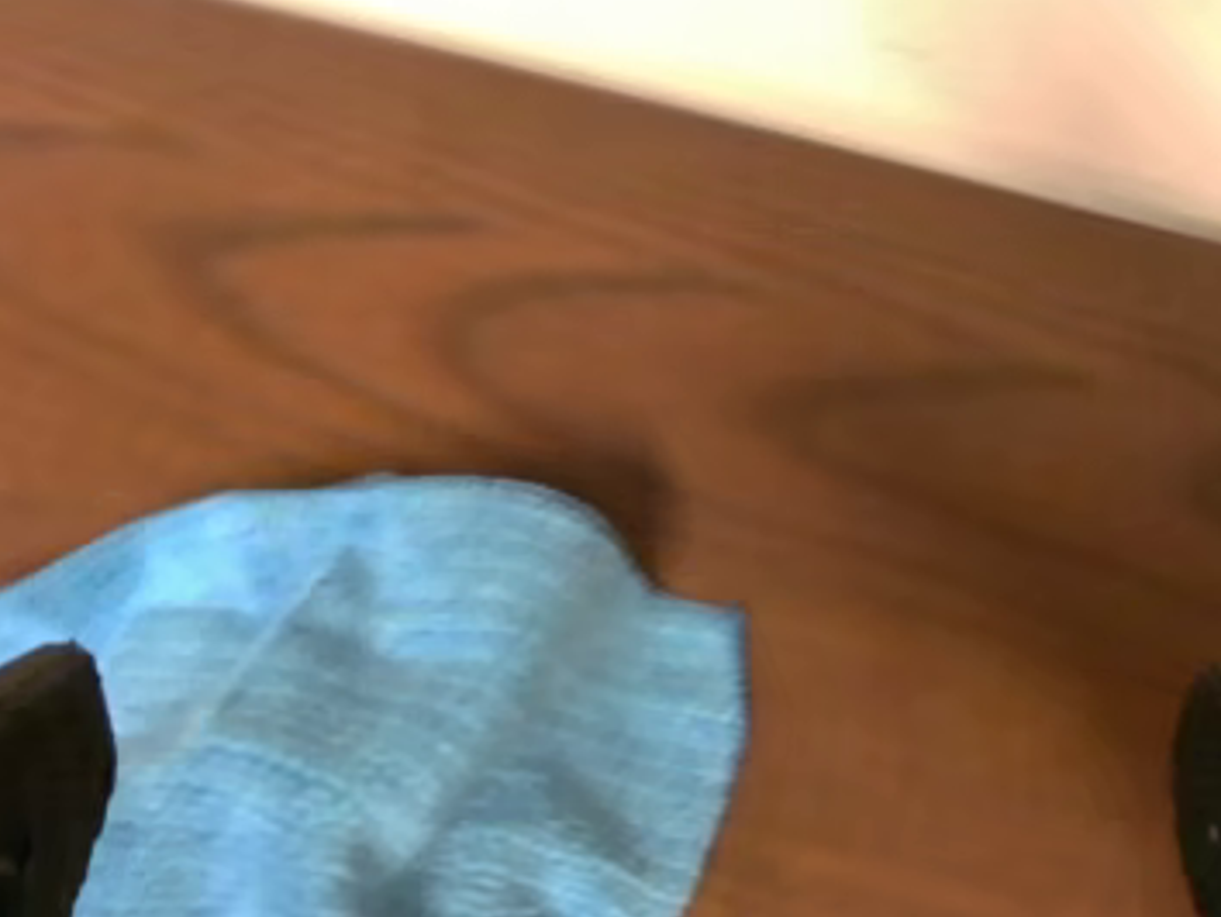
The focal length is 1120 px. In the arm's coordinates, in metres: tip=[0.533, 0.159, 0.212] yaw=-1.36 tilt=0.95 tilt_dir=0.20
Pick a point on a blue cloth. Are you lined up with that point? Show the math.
Blue cloth: pixel (429, 718)
Where the gripper would land, going straight down: (616, 894)
Gap right in the picture ≈ -0.049 m
Gap up in the picture ≈ 0.039 m
Picture right, in the arm's axes = (cos(yaw), sin(yaw)) = (cos(-1.36), sin(-1.36)) = (0.209, -0.978)
Picture up, in the arm's axes = (-sin(yaw), cos(yaw)) = (0.978, 0.209)
Move = gap right · picture right + gap up · picture up = -0.049 · (0.209, -0.978) + 0.039 · (0.978, 0.209) = (0.028, 0.056) m
Target = tip + move = (0.533, 0.159) + (0.028, 0.056) = (0.561, 0.215) m
Length of the move = √(0.028² + 0.056²) = 0.063 m
Lined up (within 0.02 m)? 0.063 ≥ 0.02, so no
